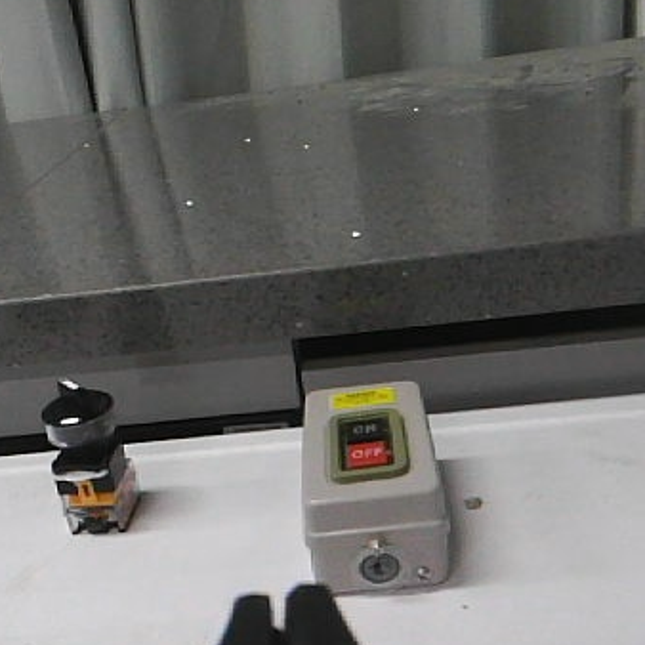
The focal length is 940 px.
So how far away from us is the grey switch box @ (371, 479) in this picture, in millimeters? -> 382 mm
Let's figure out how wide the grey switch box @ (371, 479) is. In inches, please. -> 2.2 in
